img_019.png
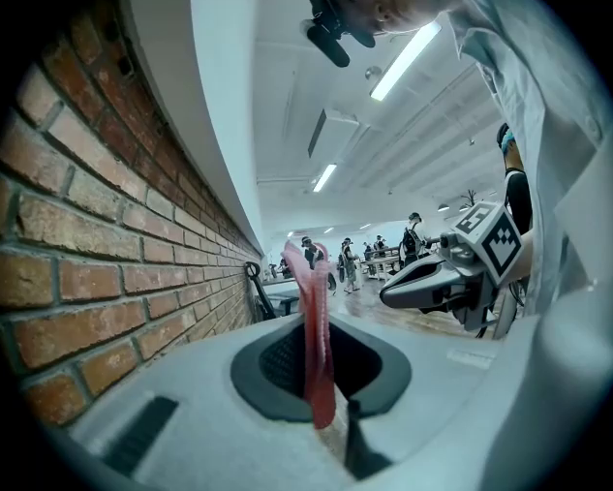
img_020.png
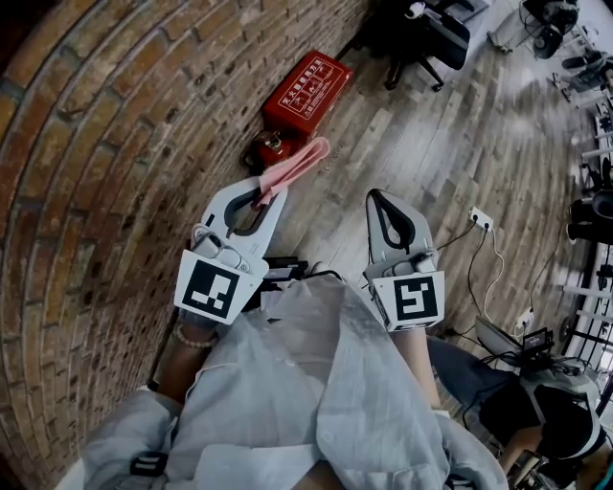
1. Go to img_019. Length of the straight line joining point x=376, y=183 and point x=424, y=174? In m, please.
Between point x=376, y=183 and point x=424, y=174, the distance is 1.65m.
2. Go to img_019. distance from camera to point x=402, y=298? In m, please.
From the lens, point x=402, y=298 is about 0.16m away.
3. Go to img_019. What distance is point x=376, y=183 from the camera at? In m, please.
Point x=376, y=183 sits 4.29m from the camera.
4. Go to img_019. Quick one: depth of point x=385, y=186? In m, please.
The scene depth at point x=385, y=186 is 4.48m.
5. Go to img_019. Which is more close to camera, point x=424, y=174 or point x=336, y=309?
Between point x=424, y=174 and point x=336, y=309, the one that comes first in depth is point x=336, y=309.
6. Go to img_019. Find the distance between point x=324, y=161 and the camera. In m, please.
The scene depth at point x=324, y=161 is 2.51m.
